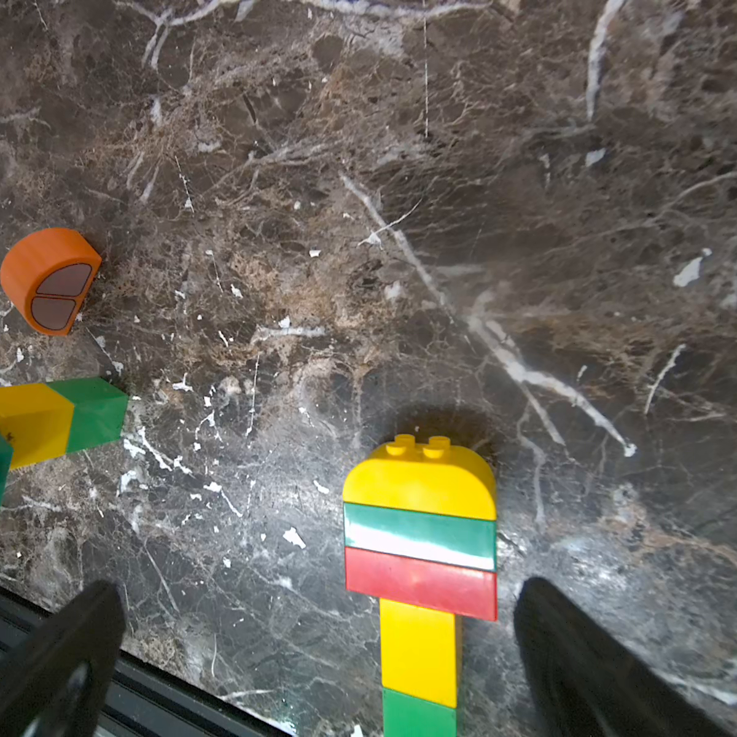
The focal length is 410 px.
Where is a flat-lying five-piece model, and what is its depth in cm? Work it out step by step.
Location: (421, 542)
Edge pixels: (346, 586), (496, 584)
Span in pixels = √((496 - 346)² + (586 - 584)²) = 150 px
Actual span ≈ 6.4 cm
Depth = focal length × actual span / span in pixels = 410 × 6.4 / 150 = 17.5 cm
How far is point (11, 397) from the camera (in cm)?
23.0
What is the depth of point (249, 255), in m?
0.234
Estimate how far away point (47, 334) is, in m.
0.311
